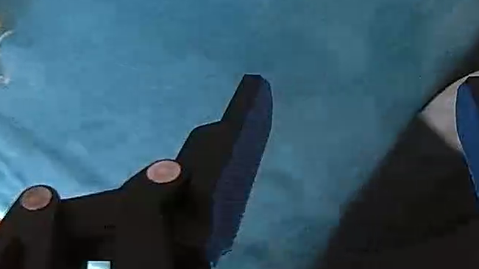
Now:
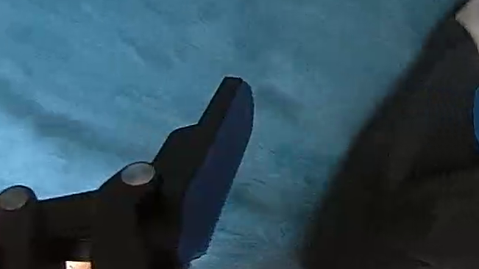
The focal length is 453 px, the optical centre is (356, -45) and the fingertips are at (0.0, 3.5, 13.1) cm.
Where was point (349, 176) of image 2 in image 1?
[343, 238]
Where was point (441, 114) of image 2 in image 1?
[418, 189]
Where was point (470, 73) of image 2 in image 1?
[441, 157]
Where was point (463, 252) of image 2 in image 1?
out of view
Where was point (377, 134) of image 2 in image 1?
[365, 204]
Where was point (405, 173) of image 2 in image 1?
[390, 236]
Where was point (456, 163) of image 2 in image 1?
[436, 229]
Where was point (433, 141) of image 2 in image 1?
[413, 211]
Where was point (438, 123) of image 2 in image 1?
[415, 196]
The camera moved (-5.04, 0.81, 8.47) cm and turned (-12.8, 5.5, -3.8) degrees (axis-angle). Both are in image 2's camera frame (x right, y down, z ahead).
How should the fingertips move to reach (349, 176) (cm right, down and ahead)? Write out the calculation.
Same point in image 1: (343, 238)
Lens distortion: too large to triangulate
Depth by eye ≈ 27.0 cm
Right of the camera ≈ -0.4 cm
Down from the camera ≈ 14.4 cm
Offset = (right, down, depth) - fingertips = (-0.4, 14.4, 27.0) - (0.0, 3.5, 13.1) = (-0.4, 10.9, 13.9) cm
Is that point where the fingertips would close? no
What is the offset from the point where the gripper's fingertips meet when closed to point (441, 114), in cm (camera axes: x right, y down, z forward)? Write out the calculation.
Same point in image 1: (418, 189)
Lens distortion: large, but it mostly cancels out here
Corrected for the turn = (418, 189) rotated by (12.8, -5.5, 3.8) degrees = (360, 73)
Parallax in x = 360 - 441 = -81 px
Pixels from centre = 360 - 356 = 4 px
Depth = (focal length * move right - pixels from centre * move ahead) / parallax = (453 * (-5.04) - 4 * 8.47) / (-81) = (-2283.12 - 33.88) / (-81) = -2317 / (-81) = 28.6 cm
Right of the camera ≈ 5.6 cm
Down from the camera ≈ 10.6 cm
Offset = (right, down, depth) - fingertips = (5.6, 10.6, 28.6) - (0.0, 3.5, 13.1) = (5.6, 7.1, 15.5) cm
Is that point where the fingertips would close? no
